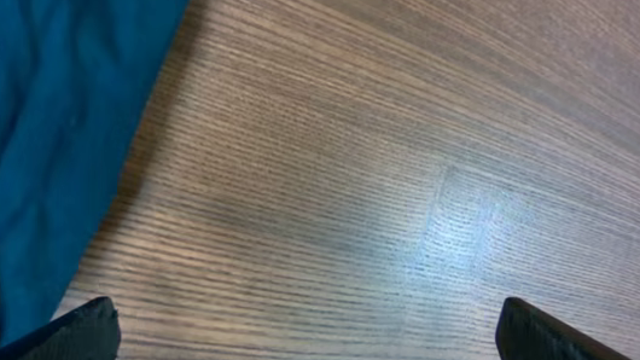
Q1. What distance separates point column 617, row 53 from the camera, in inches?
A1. 9.3in

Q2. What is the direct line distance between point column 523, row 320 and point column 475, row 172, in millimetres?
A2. 118mm

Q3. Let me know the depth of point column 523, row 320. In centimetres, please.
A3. 8.6cm

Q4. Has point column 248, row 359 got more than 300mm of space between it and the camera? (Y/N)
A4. N

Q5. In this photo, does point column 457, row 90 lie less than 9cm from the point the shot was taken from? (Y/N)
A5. N

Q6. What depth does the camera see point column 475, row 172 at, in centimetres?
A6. 19.4cm

